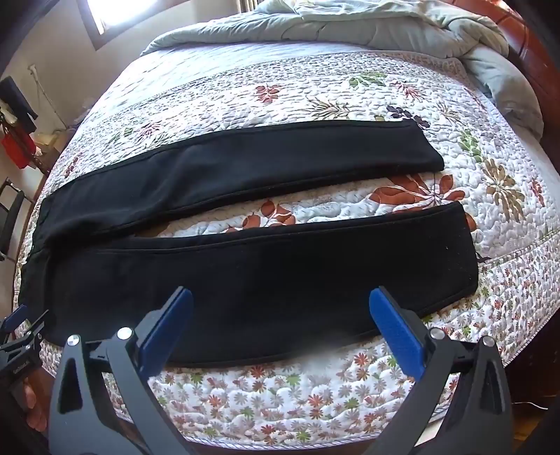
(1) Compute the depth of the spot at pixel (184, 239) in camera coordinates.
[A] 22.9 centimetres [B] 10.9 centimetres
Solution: A
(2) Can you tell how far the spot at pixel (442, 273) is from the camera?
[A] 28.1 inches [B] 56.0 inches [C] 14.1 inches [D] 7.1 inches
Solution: D
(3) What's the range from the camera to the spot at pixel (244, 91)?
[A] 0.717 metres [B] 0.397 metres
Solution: B
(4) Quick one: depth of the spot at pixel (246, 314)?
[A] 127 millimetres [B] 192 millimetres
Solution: B
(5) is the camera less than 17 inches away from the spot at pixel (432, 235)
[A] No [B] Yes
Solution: B
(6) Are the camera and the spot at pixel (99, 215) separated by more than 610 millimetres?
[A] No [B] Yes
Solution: A
